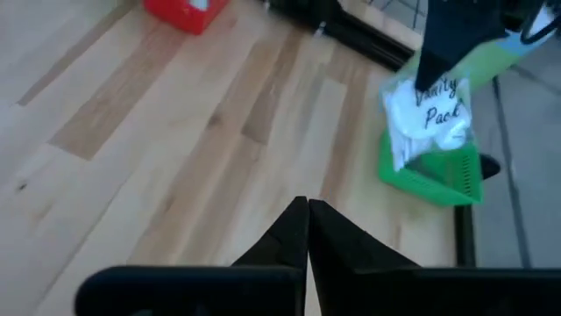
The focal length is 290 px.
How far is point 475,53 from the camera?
0.363m

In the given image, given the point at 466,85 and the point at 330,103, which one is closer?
the point at 466,85

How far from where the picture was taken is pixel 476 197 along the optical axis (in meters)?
0.407

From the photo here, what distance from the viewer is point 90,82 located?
0.343m

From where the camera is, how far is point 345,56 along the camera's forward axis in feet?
1.750

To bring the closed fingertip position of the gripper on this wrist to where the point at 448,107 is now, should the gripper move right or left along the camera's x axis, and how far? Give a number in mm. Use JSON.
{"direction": "right", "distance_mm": 143}

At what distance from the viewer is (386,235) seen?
15.29 inches

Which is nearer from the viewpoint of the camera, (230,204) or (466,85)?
(466,85)

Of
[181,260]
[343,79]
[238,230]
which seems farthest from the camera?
[343,79]

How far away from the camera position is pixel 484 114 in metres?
2.216

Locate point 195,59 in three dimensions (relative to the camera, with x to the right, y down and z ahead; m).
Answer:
(-0.124, -0.146, 0.413)

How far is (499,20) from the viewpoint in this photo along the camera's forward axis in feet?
0.699

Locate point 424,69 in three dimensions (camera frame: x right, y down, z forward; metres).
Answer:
(0.131, -0.082, 0.257)

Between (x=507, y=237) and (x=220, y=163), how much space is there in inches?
80.64

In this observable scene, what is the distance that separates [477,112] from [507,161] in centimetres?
42.0

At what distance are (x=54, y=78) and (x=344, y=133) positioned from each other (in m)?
0.387

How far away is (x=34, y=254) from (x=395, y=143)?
352 millimetres

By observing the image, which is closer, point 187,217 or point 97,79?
point 187,217

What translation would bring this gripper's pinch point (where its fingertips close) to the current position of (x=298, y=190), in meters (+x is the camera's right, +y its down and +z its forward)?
(0.012, 0.023, 0.265)

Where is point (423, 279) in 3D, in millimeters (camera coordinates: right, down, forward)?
(18, 15, 35)

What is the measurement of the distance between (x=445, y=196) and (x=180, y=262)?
14.49 inches

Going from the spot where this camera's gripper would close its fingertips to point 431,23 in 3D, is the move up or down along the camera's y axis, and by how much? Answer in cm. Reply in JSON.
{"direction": "up", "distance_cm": 13.4}

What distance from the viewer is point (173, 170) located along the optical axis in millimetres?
330

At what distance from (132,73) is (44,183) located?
16.7cm

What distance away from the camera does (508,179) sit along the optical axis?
6.443 feet

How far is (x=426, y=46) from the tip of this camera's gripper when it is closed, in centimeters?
21.8

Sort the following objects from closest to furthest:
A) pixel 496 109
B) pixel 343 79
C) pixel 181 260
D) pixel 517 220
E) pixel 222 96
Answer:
pixel 181 260 < pixel 222 96 < pixel 343 79 < pixel 517 220 < pixel 496 109
